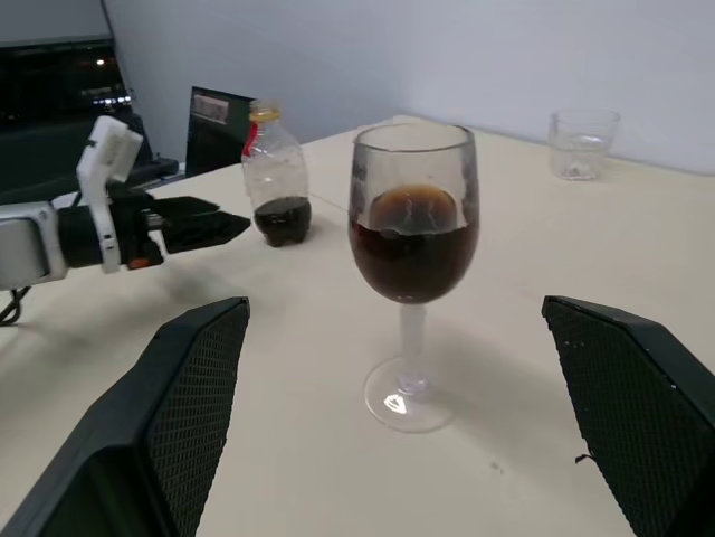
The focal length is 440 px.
I'd like the distance from the camera to pixel (668, 413). Report lengths in millimeters. No need to be exact. Number only.
64

Pixel (639, 490) or pixel (366, 176): which one is farther away from the camera?
pixel (366, 176)

From where this photo was taken, how far away is pixel (194, 349) (millimeters)? No need to be exact. Number only.
73

